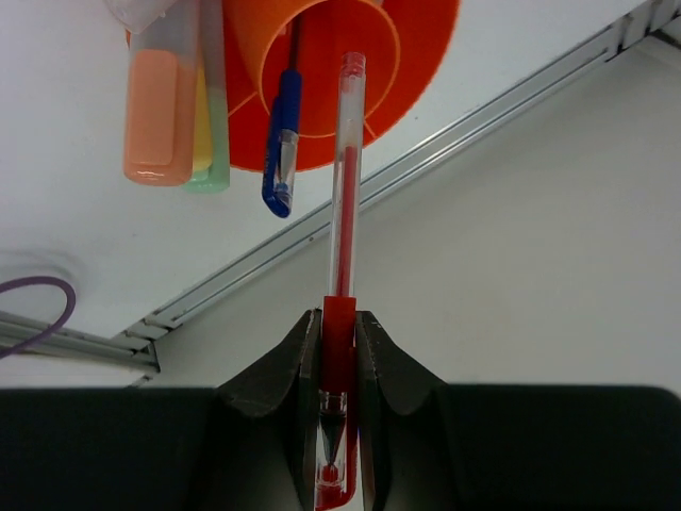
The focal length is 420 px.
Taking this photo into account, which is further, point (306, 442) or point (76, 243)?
point (76, 243)

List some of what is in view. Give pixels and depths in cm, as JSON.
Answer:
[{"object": "blue pen", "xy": [283, 150], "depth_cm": 16.8}, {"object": "red pen", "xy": [346, 193], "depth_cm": 12.8}, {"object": "orange marker", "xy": [160, 105], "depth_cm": 14.3}, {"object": "green marker", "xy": [213, 128], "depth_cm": 18.1}, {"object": "cup", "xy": [420, 63], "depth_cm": 21.8}]

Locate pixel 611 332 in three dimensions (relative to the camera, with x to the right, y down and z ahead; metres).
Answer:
(0.258, 0.074, 0.390)

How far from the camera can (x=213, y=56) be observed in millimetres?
180

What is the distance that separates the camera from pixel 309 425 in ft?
0.288

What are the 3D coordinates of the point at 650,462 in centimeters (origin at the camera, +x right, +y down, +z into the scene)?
(2.3, 1.5, 3.0)

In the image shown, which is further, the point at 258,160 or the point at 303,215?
the point at 303,215

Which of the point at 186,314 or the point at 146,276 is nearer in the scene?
the point at 146,276

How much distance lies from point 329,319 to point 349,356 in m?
0.012

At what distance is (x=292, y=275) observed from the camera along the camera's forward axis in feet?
1.744

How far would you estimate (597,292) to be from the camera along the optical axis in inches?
16.01

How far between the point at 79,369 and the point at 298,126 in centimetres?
46.3

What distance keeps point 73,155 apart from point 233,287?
260mm

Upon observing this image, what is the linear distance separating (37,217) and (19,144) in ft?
0.221

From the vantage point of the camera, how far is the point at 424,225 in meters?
0.506

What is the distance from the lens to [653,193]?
0.417 m

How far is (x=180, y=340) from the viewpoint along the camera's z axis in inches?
22.58

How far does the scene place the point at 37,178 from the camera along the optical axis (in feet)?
0.933
